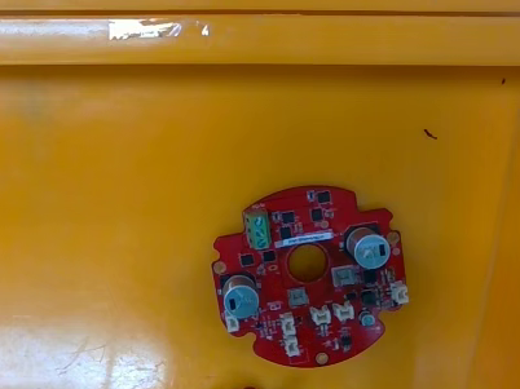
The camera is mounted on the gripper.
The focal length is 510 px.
### Measure the width of the red circuit board located at (326, 219) from the image. Roughly is fine.
It measures about 9 cm.

### what is distance of the yellow bin located at (80, 83) to the camera
Roughly is fine.
Around 23 cm.

### From the camera, how far is the red circuit board located at (326, 219)? Roughly is fine.
It's roughly 24 cm from the lens.

